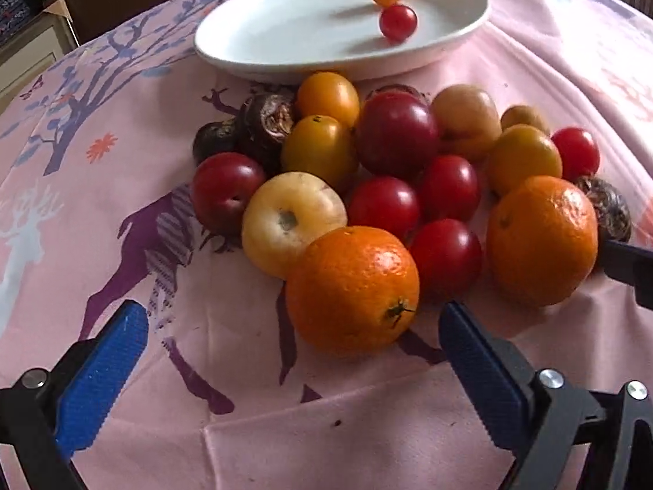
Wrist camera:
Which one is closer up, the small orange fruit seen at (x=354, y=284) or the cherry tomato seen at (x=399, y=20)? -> That would be the small orange fruit.
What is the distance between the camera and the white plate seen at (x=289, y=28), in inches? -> About 12.1 in from the camera.
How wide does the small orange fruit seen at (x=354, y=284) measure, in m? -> That'd be about 0.043 m.
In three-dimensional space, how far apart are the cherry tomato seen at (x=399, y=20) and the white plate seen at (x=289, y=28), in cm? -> Close to 11.8 cm.
